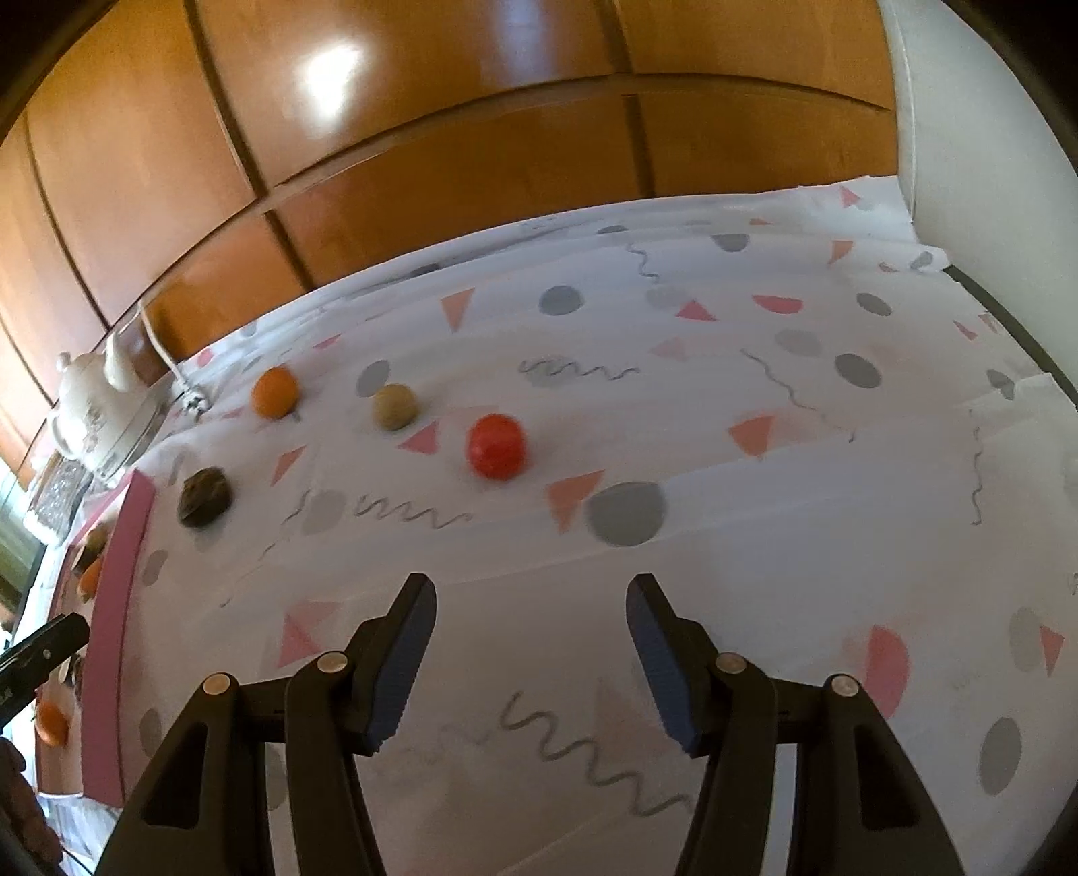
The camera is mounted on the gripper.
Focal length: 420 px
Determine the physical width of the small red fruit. About 25 mm
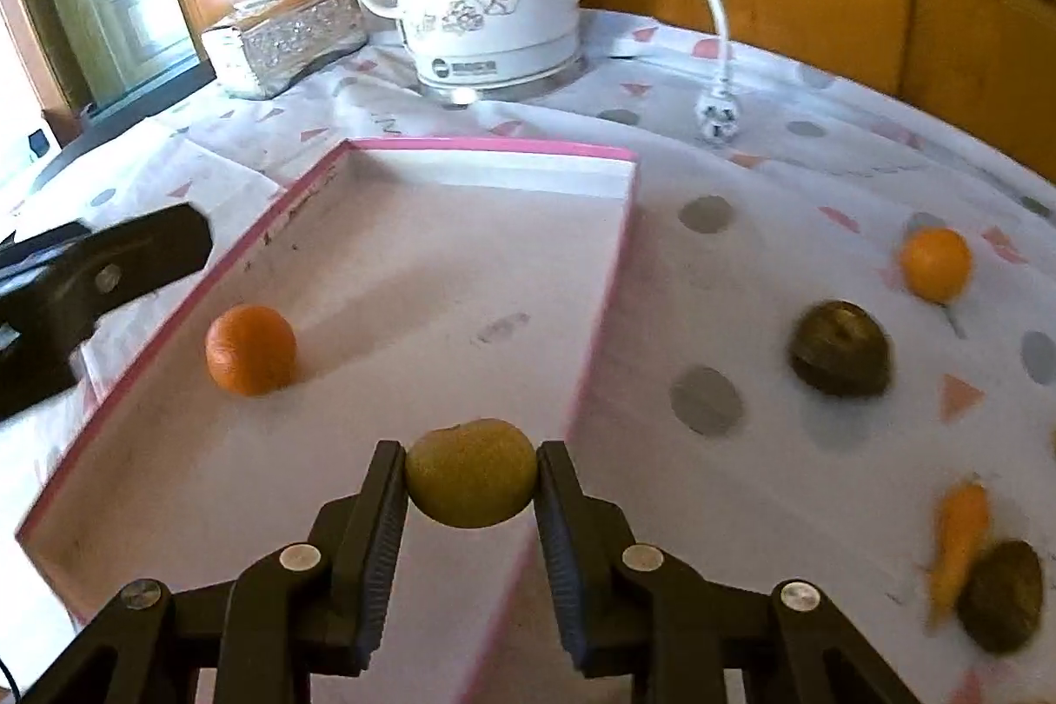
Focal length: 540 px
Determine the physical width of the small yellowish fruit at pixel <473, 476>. About 27 mm
